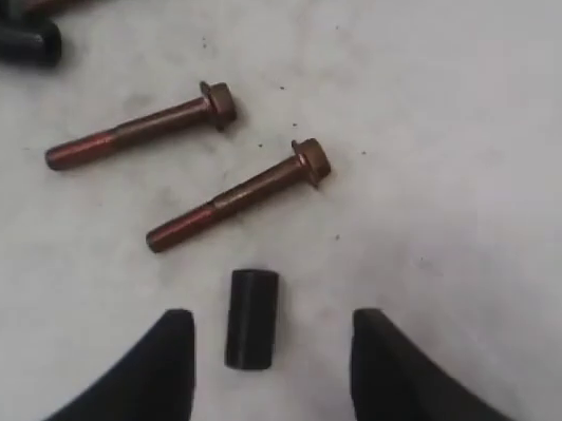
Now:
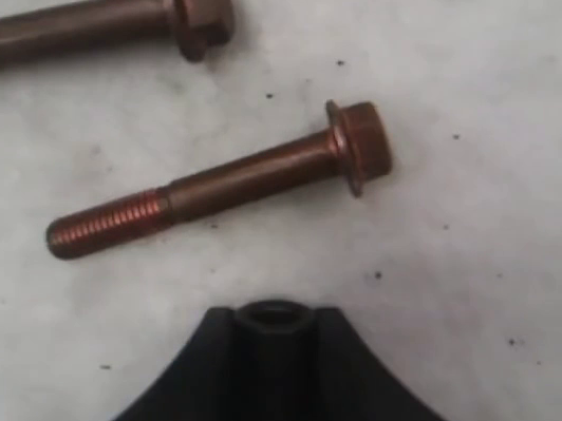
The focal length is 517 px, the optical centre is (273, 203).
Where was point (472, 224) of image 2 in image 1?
[383, 200]
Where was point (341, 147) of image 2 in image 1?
[303, 163]
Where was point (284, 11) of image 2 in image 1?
[262, 102]
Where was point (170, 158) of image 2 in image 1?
[210, 187]
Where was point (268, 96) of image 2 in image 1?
[260, 146]
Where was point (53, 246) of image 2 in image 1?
[151, 244]
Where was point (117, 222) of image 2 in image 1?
[188, 222]
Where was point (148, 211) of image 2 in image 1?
[203, 214]
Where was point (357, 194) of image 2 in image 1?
[316, 188]
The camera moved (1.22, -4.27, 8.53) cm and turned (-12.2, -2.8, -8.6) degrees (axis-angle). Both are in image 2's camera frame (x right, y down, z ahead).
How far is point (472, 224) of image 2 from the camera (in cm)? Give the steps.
Same point in image 1: (383, 200)
Lens distortion: small
Corrected for the turn = (383, 200) rotated by (12.2, 2.8, 8.6) degrees = (420, 107)
Disparity in y = 107 - 224 = -117 px
Pixels from centre = 107 - 203 = -96 px
Depth = (focal length × move down - pixels from centre × move ahead) / disparity = (517 × (-4.27) - (-96) × 8.53) / (-117) = (-2207.59 - (-818.88)) / (-117) = -1388.71 / (-117) = 11.9 cm
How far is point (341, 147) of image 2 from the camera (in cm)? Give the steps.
Same point in image 1: (303, 163)
Lens distortion: small
Corrected for the turn = (303, 163) rotated by (12.2, 2.8, 8.6) degrees = (345, 56)
Disparity in y = 56 - 147 = -91 px
Pixels from centre = 56 - 203 = -147 px
Depth = (focal length × move down - pixels from centre × move ahead) / disparity = (517 × (-4.27) - (-147) × 8.53) / (-91) = (-2207.59 - (-1253.91)) / (-91) = -953.68 / (-91) = 10.5 cm
